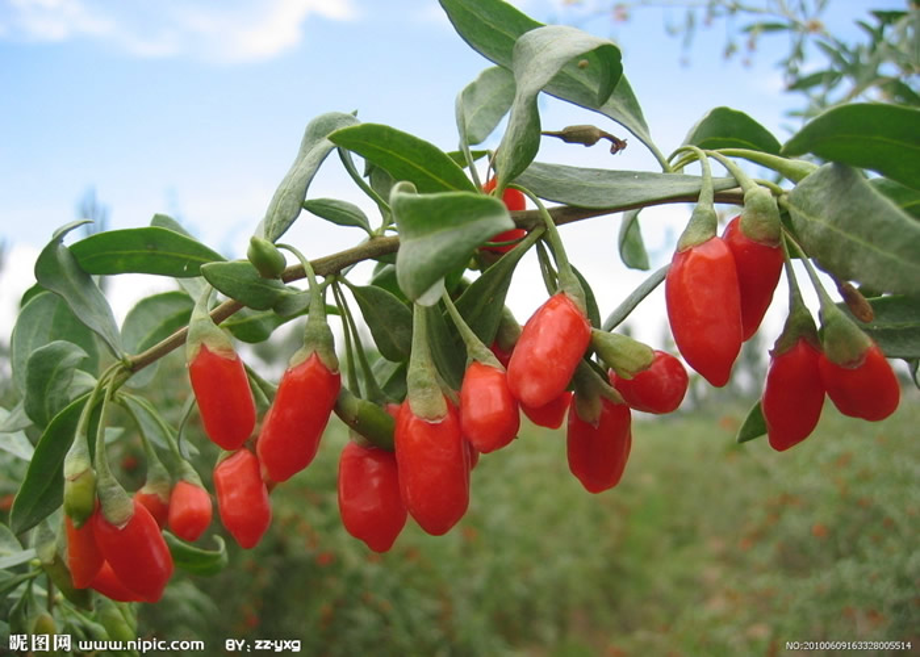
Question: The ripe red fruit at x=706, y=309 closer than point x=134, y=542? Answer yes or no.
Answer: Yes.

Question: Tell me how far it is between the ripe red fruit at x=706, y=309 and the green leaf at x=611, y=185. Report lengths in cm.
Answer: Roughly 2.7 centimeters.

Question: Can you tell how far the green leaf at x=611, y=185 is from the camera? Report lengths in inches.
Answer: Roughly 6.9 inches.

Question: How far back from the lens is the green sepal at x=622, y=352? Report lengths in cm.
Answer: Roughly 16.5 centimeters.

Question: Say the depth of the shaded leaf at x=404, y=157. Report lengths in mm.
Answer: Roughly 166 millimeters.

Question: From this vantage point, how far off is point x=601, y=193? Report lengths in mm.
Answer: Roughly 174 millimeters.

